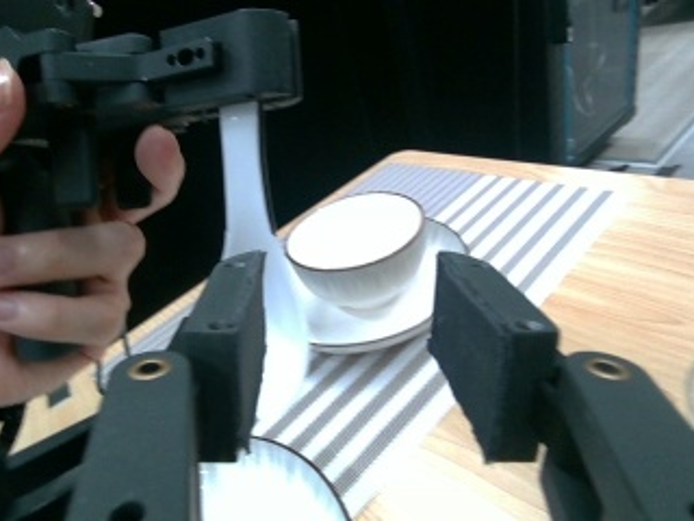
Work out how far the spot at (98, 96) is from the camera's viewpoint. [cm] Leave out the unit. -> 13.7
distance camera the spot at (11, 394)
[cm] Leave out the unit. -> 16.8
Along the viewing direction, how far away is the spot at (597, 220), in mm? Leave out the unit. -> 435
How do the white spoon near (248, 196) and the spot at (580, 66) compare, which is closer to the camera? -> white spoon near (248, 196)
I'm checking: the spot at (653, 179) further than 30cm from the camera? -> yes
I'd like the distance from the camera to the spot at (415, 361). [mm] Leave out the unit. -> 351
